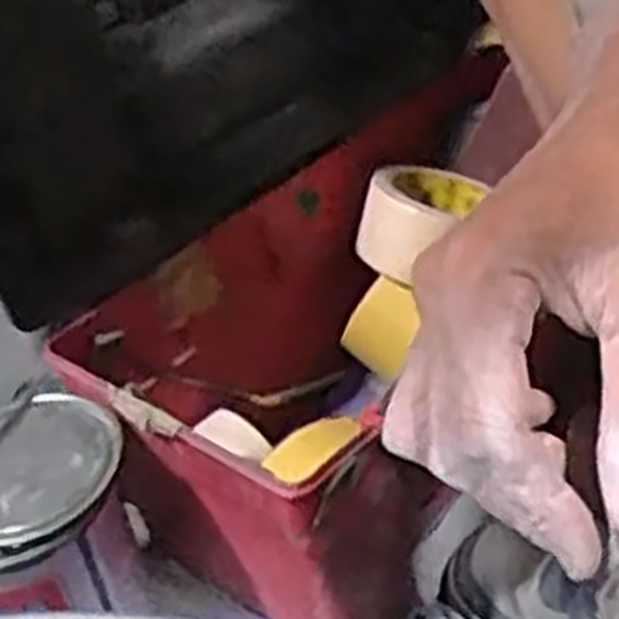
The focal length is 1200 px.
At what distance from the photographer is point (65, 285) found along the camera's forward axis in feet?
2.15

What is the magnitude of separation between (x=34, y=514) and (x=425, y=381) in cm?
28.9

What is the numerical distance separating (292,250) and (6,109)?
0.693 feet

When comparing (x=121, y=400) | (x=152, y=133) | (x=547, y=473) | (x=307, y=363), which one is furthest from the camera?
(x=307, y=363)

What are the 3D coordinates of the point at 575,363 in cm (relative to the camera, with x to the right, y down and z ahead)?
(8.2, 1.7, 36.7)

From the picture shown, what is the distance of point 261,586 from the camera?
65.2cm

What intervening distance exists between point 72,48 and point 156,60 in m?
0.06

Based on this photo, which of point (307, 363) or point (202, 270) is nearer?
point (202, 270)

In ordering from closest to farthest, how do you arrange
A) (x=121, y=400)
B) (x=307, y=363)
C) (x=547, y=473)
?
(x=547, y=473) < (x=121, y=400) < (x=307, y=363)

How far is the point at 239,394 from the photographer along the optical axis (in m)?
0.75

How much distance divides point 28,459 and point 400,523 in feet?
0.63

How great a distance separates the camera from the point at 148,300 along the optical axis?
69.1 centimetres

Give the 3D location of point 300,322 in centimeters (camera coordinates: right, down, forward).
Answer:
(-0.6, 0.8, 77.2)

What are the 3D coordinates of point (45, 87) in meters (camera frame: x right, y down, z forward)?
(-0.135, -0.113, 0.627)

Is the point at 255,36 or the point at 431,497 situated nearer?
the point at 431,497

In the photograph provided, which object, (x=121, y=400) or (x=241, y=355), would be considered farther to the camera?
(x=241, y=355)

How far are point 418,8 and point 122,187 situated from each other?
0.812ft

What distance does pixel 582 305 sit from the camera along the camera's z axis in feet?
1.10

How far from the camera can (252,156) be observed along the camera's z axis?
0.73 metres

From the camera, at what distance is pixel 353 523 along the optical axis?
1.954ft

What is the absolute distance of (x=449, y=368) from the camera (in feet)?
1.13

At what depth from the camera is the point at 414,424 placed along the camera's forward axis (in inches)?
14.50

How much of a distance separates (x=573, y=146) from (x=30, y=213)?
0.36 metres
